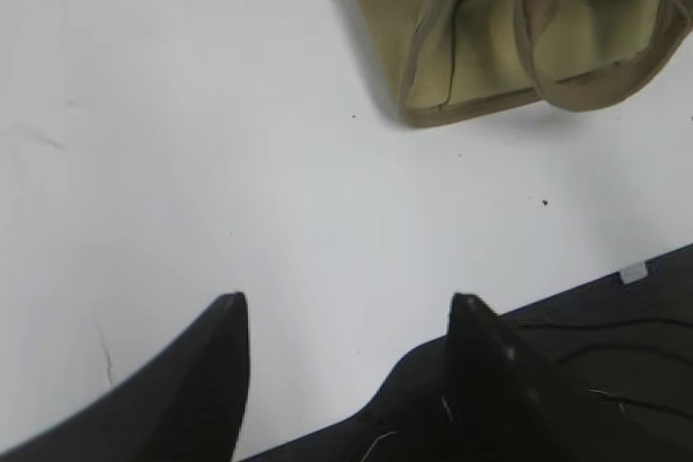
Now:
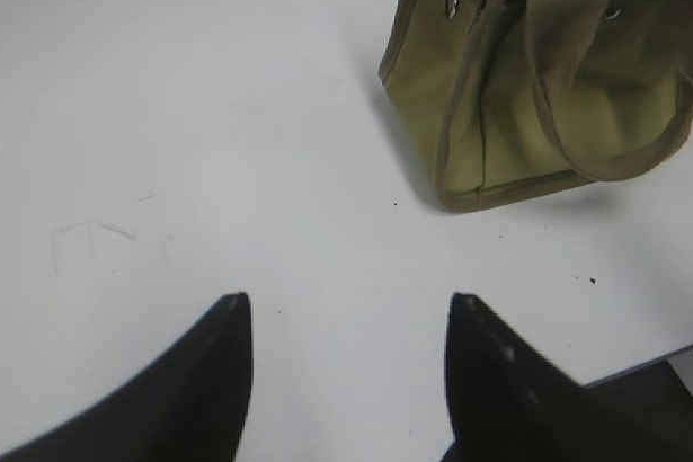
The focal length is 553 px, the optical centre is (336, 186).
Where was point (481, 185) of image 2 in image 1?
[445, 102]
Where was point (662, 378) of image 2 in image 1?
[595, 298]
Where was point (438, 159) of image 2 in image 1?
[404, 78]
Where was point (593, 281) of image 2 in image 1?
[545, 203]
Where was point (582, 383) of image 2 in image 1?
[522, 305]
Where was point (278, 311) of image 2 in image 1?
[231, 236]
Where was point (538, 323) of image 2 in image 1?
[487, 247]
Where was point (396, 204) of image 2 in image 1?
[354, 117]
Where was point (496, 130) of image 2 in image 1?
[468, 46]
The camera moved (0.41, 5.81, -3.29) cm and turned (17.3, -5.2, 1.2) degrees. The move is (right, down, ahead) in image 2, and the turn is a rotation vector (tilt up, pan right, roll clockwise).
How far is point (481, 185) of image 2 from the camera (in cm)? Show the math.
In image 1: (445, 102)
Lens distortion: small
Without the rotation = (445, 102) rotated by (-17.3, 5.2, -1.2) degrees = (498, 267)
Parallax in y = 267 - 185 = 82 px
Pixels from centre = 267 - 186 = 81 px
Depth = (focal length × move down - pixels from centre × move ahead) / parallax = (553 × 5.81 - 81 × (-3.29)) / 82 = (3212.93 - (-266.49)) / 82 = 3479.42 / 82 = 42.4 cm
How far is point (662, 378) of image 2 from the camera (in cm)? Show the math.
In image 1: (595, 298)
Lens distortion: small
Without the rotation = (595, 298) rotated by (-17.3, 5.2, -1.2) degrees = (700, 494)
Parallax in y = 494 - 378 = 116 px
Pixels from centre = 494 - 186 = 308 px
Depth = (focal length × move down - pixels from centre × move ahead) / parallax = (553 × 5.81 - 308 × (-3.29)) / 116 = (3212.93 - (-1013.32)) / 116 = 4226.25 / 116 = 36.4 cm
